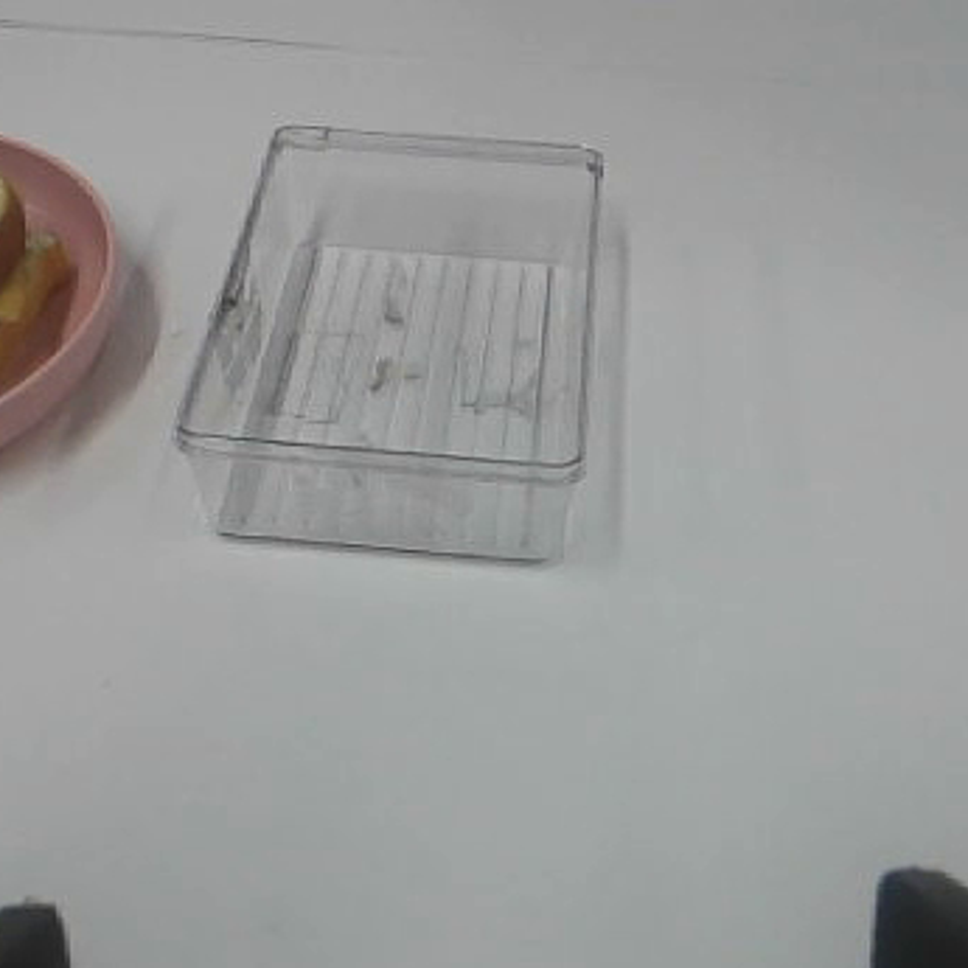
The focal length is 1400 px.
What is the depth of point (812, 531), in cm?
49.0
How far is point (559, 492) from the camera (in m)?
0.454
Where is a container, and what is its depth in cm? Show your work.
Location: (385, 397)
Edges: (210, 328), (588, 356)
Apparent size = √((588 − 210)² + (356 − 328)²) = 379 px
Real size ≈ 14.4 cm
Distance from the camera = focal length × real size ÷ apparent size = 1400 × 14.4 ÷ 379 = 53.2 cm
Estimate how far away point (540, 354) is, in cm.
55.0
